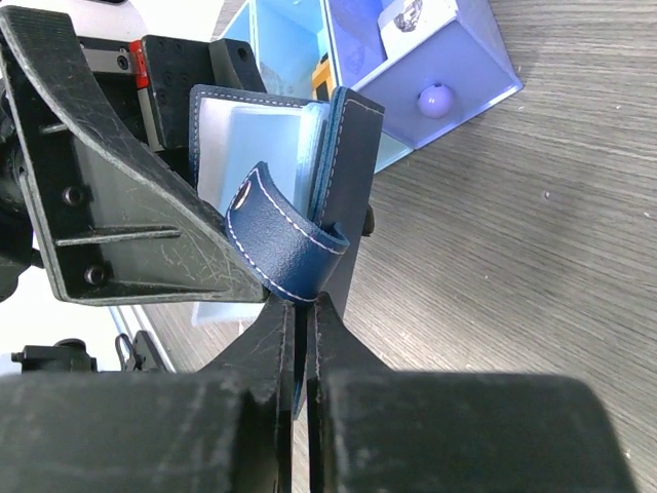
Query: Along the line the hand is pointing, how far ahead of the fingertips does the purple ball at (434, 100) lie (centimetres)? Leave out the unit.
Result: 13.4
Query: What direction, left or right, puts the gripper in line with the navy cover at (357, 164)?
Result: right
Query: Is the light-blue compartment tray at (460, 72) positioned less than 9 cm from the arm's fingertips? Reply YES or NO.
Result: NO.
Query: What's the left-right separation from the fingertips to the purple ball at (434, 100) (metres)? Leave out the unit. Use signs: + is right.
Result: +0.069
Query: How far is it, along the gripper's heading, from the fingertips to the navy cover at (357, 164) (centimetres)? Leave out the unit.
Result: 2.2
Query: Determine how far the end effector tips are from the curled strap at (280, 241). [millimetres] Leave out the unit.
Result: 38
